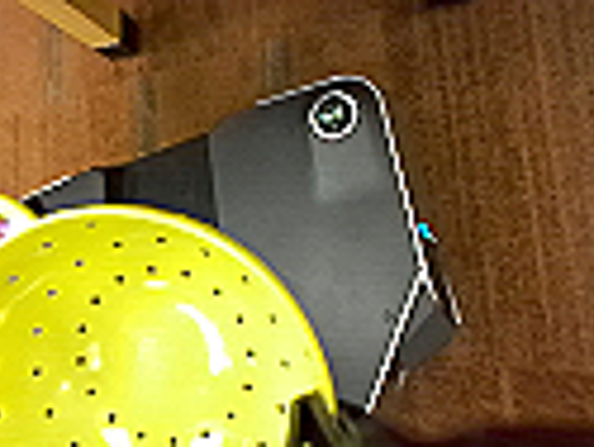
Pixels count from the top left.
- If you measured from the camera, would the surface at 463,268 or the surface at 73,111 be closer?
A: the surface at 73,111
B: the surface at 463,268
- B
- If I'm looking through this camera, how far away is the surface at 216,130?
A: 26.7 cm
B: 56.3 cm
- B
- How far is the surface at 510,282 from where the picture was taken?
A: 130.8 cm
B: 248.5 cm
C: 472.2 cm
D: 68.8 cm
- D
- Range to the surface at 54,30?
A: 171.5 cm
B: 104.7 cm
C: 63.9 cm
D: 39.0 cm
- B
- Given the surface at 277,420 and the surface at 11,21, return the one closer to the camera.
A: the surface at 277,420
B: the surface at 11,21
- A
